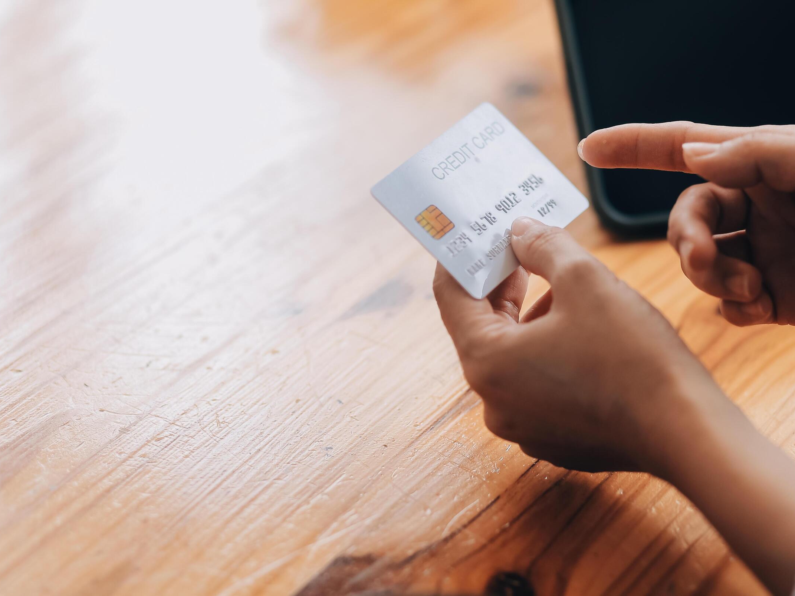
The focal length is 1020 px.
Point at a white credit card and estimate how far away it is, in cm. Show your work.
Position in the image: (478, 197)
Edges: (395, 217), (563, 175)
Span in the image = √((563 − 395)² + (217 − 175)²) = 173 px
Real span ≈ 6.4 cm
Distance from the camera = focal length × real span ÷ span in the image = 1020 × 6.4 ÷ 173 = 37.7 cm
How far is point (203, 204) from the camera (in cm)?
49.1
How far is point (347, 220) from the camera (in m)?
0.483
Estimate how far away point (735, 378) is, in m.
0.402
